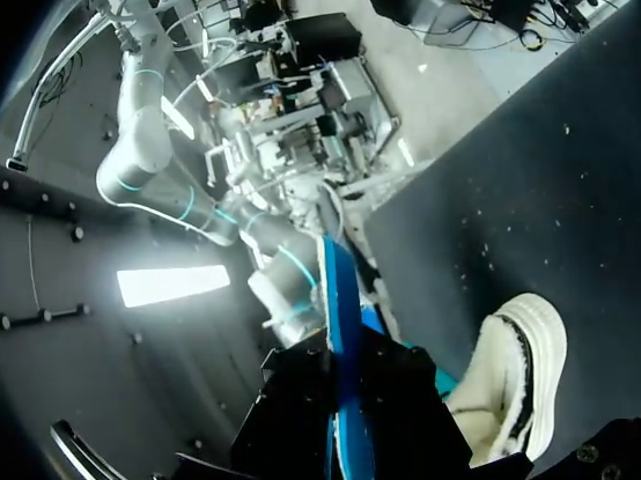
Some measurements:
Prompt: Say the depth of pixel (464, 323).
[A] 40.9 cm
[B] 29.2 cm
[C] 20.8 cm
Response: [B] 29.2 cm

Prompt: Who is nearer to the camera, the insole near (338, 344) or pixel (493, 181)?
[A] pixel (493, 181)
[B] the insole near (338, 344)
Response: [B] the insole near (338, 344)

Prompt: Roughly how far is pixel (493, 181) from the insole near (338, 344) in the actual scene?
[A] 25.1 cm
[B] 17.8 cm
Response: [B] 17.8 cm

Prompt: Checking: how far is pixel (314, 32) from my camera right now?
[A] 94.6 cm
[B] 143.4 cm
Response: [B] 143.4 cm

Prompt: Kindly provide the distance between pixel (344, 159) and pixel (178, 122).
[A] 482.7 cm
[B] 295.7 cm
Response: [B] 295.7 cm

